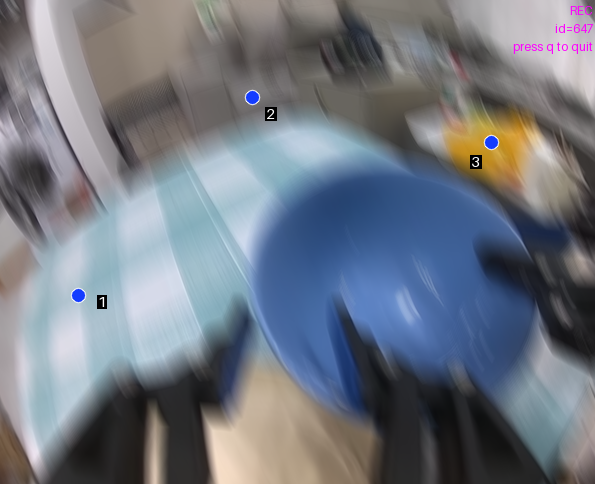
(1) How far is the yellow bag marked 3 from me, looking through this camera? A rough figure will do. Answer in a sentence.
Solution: It's 373 mm away.
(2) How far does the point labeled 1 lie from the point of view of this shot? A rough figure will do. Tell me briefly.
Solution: About 246 mm from the camera.
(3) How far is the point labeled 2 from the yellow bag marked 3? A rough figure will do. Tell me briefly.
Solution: Best guess: 991 mm.
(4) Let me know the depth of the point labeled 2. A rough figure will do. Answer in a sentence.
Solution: Its depth is about 1014 mm.
